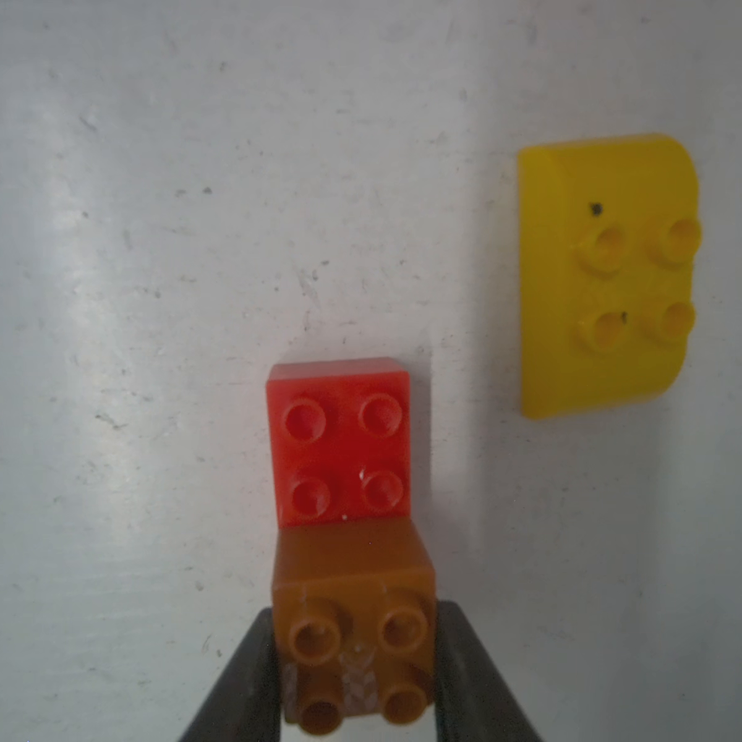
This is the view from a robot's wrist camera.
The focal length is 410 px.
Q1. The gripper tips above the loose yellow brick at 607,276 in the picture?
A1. No.

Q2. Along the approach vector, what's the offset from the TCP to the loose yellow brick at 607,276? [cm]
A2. Roughly 3.0 centimeters ahead of the tips.

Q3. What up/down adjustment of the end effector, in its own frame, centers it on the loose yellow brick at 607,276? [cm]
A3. Shift 6.7 centimeters up.

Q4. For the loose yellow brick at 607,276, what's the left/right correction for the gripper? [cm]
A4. Around 5.8 centimeters right.

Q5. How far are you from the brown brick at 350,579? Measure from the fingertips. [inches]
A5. Looks like 0.9 inches.

